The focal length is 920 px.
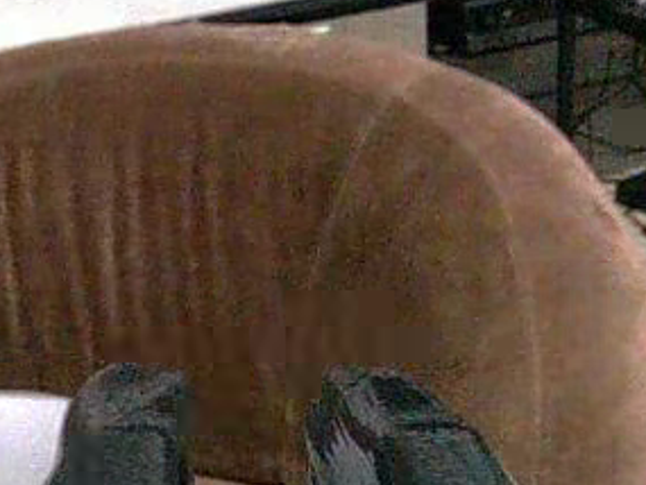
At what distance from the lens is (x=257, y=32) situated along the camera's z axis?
808 mm

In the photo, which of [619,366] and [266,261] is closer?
[619,366]

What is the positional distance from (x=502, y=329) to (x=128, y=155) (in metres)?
0.363

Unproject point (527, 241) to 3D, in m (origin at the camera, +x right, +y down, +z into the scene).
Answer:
(0.120, 0.001, 0.588)

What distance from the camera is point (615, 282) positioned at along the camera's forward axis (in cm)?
56.5

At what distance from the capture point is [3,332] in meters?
0.780

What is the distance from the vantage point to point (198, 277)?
750mm

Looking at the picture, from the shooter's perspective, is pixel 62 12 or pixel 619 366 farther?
pixel 62 12

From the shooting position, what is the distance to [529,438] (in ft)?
1.721

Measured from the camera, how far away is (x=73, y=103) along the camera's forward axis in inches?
30.99

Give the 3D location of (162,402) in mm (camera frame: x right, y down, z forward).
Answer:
(-15, 14, 81)

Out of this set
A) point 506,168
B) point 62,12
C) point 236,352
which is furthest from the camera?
point 62,12

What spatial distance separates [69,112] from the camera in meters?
0.786

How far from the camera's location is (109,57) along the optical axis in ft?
2.637

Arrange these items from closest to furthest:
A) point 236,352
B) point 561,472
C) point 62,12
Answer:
point 561,472
point 236,352
point 62,12

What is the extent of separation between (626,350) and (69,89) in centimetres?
50.2

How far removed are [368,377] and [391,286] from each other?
21.49 inches

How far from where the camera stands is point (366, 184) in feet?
2.236

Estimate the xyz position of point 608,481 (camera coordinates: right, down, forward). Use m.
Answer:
(0.147, 0.126, 0.505)

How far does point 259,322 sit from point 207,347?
0.054 m

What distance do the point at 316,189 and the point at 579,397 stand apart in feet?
0.870

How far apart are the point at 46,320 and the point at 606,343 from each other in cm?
46.2
